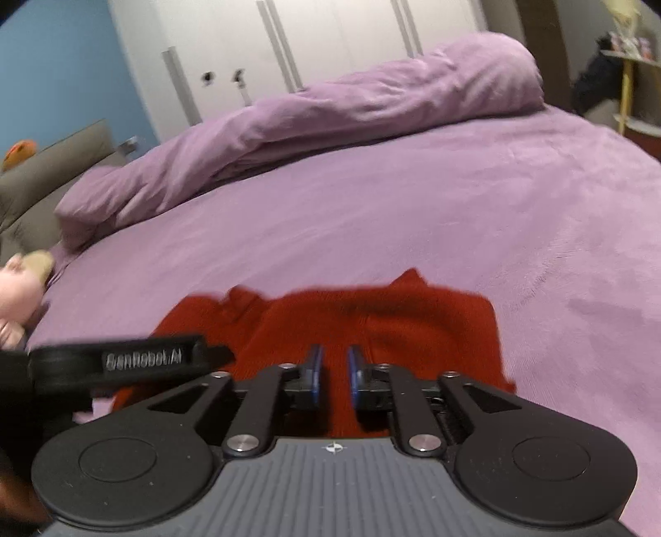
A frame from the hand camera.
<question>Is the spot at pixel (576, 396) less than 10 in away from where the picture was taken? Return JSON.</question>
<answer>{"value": true}</answer>
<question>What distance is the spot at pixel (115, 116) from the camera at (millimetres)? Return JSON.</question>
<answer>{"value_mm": 1519}</answer>
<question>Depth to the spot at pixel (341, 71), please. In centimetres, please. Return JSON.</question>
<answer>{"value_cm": 158.6}</answer>
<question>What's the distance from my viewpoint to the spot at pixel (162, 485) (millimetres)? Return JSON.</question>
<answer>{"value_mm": 39}</answer>
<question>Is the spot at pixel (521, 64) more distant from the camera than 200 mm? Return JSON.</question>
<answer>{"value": true}</answer>
